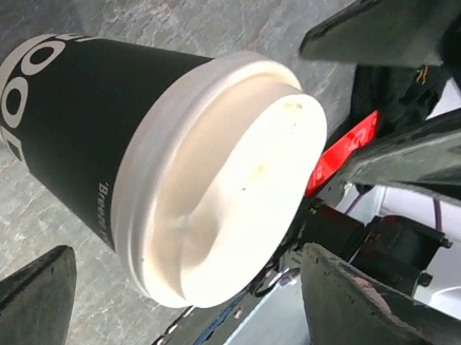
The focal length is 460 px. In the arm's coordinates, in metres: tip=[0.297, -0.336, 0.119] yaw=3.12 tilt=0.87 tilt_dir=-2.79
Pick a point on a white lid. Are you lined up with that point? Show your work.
White lid: at (226, 146)
Going straight down, the gripper lands at: (185, 251)
Error right in the picture ~ 0.003 m
Error up in the picture ~ 0.041 m
Picture right, in the arm's axes = (cos(yaw), sin(yaw)) = (cos(3.12), sin(3.12)) = (-1.000, 0.022)
Picture up, in the arm's axes = (-sin(yaw), cos(yaw)) = (-0.022, -1.000)
Move = error right * picture right + error up * picture up = 0.003 * (-1.000, 0.022) + 0.041 * (-0.022, -1.000) = (-0.004, -0.041) m
New position = tip + move = (0.297, -0.336) + (-0.004, -0.041) = (0.293, -0.377) m
Distance to move = sqrt((-0.004)**2 + (-0.041)**2) = 0.041 m
Lined up (within 0.02 m)? 0.041 >= 0.02, so no
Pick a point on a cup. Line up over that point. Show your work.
Cup: at (167, 139)
Going straight down, the gripper lands at: (185, 251)
Error right in the picture ~ -0.007 m
Error up in the picture ~ 0.043 m
Picture right, in the arm's axes = (cos(yaw), sin(yaw)) = (cos(3.12), sin(3.12)) = (-1.000, 0.022)
Picture up, in the arm's axes = (-sin(yaw), cos(yaw)) = (-0.022, -1.000)
Move = error right * picture right + error up * picture up = -0.007 * (-1.000, 0.022) + 0.043 * (-0.022, -1.000) = (0.006, -0.043) m
New position = tip + move = (0.297, -0.336) + (0.006, -0.043) = (0.303, -0.379) m
Distance to move = sqrt(0.006**2 + (-0.043)**2) = 0.043 m
Already lined up (within 0.02 m)? 0.043 >= 0.02, so no
